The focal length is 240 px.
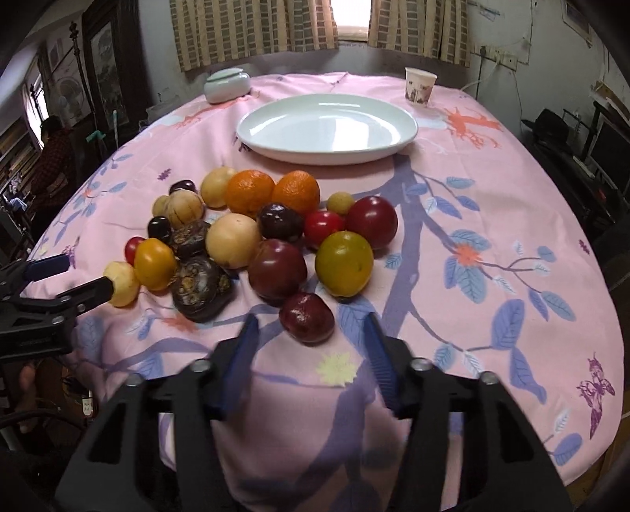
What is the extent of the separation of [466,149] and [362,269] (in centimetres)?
29.5

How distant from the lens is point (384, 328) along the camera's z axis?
14.6 cm

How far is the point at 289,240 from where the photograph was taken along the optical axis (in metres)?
0.170

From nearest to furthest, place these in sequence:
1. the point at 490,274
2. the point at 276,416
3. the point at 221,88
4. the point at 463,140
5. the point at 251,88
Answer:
the point at 276,416
the point at 490,274
the point at 463,140
the point at 221,88
the point at 251,88

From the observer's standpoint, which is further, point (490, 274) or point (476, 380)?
point (490, 274)

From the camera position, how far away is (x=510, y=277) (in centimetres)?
15.1

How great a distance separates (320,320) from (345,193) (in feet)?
0.366

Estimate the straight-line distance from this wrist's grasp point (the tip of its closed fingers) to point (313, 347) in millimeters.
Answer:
21

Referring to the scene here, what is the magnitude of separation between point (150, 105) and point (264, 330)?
1930 mm

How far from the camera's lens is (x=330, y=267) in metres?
0.148

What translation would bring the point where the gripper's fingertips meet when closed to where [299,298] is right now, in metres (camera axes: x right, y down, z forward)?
(-0.008, -0.012, 0.012)

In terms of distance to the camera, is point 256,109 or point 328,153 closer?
point 328,153

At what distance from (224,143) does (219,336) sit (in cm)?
30.8

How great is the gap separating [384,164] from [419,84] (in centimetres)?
31.2

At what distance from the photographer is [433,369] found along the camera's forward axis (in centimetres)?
7.0

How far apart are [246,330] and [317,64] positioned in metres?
1.324

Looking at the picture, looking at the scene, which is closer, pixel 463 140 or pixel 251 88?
pixel 463 140

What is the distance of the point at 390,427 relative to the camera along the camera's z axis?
0.090m

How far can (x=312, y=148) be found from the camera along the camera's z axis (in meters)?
0.289

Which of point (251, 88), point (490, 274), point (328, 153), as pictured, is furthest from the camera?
point (251, 88)

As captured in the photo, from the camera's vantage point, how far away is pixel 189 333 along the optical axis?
138 millimetres

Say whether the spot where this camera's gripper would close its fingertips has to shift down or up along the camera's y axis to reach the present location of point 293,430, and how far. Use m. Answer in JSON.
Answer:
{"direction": "down", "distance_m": 0.043}

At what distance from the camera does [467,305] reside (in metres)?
0.145

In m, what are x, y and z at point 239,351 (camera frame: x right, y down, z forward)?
(-0.029, 0.038, 0.090)

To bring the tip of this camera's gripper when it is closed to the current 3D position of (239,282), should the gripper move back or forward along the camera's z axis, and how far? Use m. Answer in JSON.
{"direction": "forward", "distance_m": 0.046}

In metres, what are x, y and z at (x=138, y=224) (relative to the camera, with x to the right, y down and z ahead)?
(-0.207, -0.040, 0.233)

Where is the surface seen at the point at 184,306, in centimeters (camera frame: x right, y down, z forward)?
(-8.5, 3.3, 14.4)
